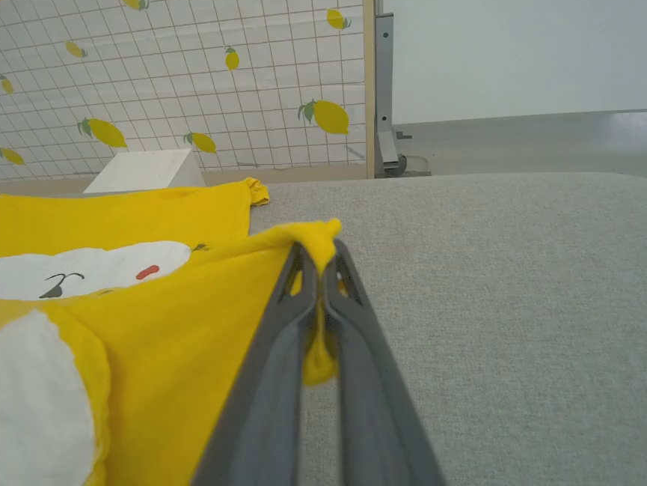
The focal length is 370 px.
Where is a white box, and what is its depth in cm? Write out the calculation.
Pixel: (144, 170)
Endpoints: (98, 174), (197, 166)
Size in pixels = √((197 − 98)² + (174 − 166)²) = 99 px
Physical size ≈ 24.9 cm
Depth = focal length × physical size / size in pixels = 370 × 24.9 / 99 = 93.1 cm
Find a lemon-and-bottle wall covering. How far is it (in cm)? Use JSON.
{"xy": [61, 56], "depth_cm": 82.2}
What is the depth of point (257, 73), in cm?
80.7
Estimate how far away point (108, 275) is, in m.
0.327
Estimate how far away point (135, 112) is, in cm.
90.1
